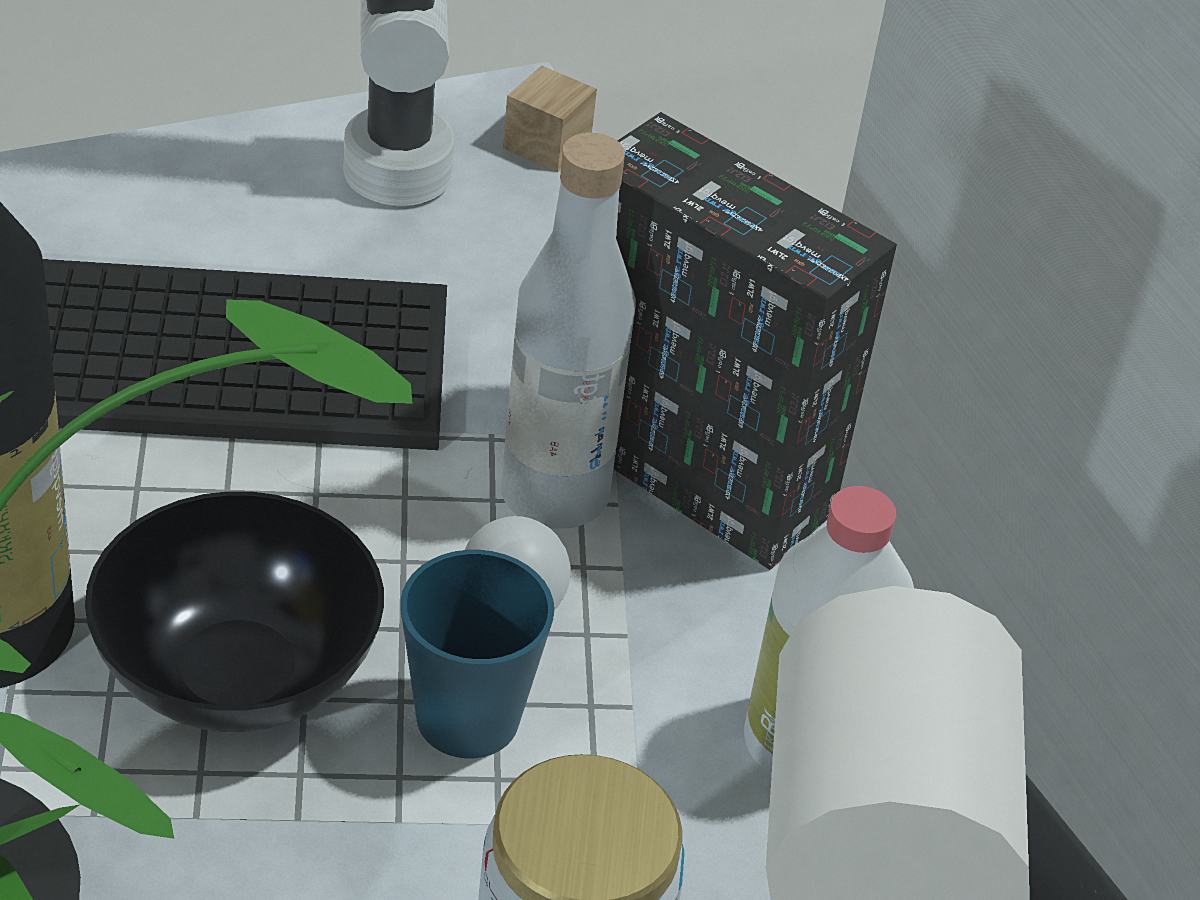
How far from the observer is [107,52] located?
2.638m

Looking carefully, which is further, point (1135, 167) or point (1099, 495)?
point (1099, 495)

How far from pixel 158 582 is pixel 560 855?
330 mm

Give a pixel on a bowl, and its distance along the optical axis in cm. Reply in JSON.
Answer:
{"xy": [234, 609], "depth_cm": 121.5}

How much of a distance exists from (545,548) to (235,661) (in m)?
0.165

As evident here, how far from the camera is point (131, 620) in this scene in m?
1.184

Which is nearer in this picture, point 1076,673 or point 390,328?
point 390,328

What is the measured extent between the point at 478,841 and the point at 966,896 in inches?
14.70

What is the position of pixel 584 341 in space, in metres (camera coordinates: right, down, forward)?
(-0.008, -0.054, 1.191)

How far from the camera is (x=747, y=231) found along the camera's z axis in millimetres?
1175

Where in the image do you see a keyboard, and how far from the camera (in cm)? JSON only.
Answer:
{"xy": [252, 401], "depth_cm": 131.3}

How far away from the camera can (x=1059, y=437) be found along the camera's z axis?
5.263 feet

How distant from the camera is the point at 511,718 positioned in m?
1.153

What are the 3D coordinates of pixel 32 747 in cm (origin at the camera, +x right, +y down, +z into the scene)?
(-19.1, 10.0, 80.3)

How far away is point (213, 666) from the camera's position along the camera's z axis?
3.896 feet

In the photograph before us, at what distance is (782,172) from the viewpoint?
2596mm

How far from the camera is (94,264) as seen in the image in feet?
4.539

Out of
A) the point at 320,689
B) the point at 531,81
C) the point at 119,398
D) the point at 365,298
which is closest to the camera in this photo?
the point at 119,398

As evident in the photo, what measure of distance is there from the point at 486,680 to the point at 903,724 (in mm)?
348
